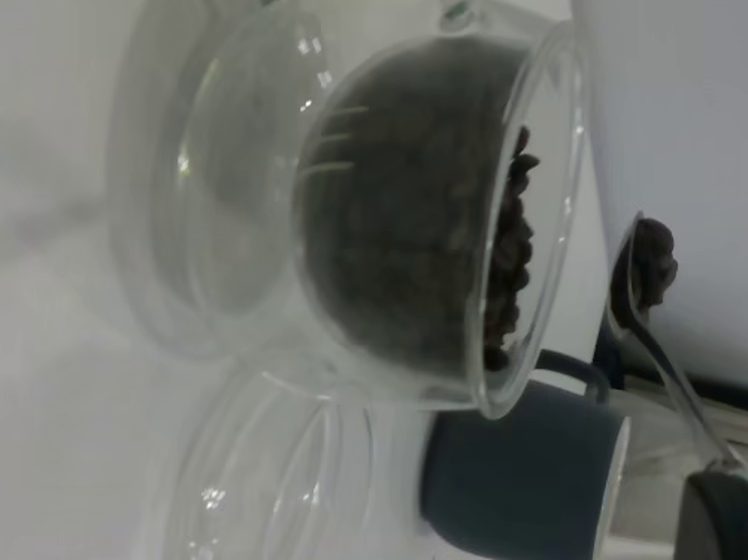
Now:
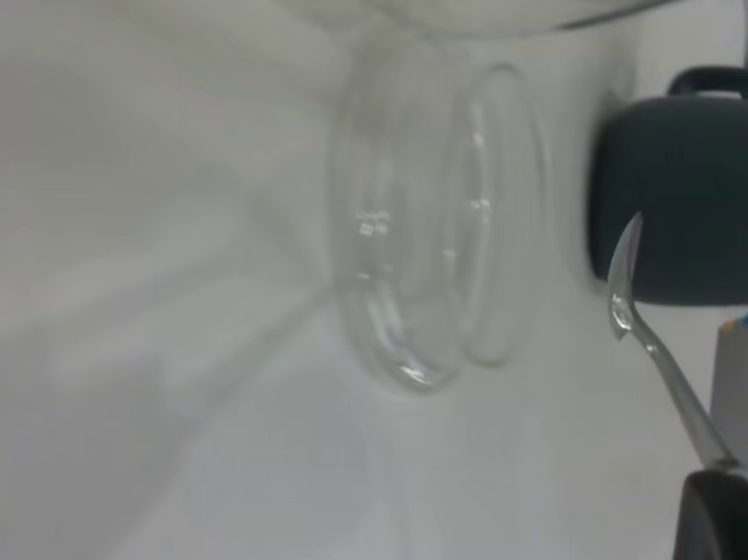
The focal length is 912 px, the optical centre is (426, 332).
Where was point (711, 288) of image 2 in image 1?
[515, 551]
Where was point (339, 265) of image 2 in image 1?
[170, 537]
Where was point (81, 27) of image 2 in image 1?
out of view
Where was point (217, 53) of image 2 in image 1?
[98, 383]
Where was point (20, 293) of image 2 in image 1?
out of view
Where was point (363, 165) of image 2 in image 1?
[210, 451]
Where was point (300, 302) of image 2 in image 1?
out of view
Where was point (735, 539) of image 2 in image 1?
on the gripper
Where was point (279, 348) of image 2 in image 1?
out of view
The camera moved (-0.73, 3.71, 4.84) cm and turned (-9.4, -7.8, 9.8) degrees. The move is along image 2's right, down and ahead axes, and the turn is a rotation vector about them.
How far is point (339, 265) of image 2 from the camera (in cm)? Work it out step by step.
Match in image 1: (170, 537)
Lens distortion: small
Corrected for the turn = (170, 537) rotated by (9.4, 7.8, -9.8) degrees = (328, 409)
Parallax in y = 409 - 265 = 144 px
Pixels from centre = 409 - 332 = 77 px
Depth = (focal length · move down - pixels from centre · move ahead) / parallax = (912 · 3.71 - 77 · 4.84) / 144 = (3383.52 - 372.68) / 144 = 3010.84 / 144 = 20.9 cm
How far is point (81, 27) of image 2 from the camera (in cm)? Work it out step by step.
Match in image 1: out of view, so can't triangulate
Depth by eye ≈ 13.7 cm
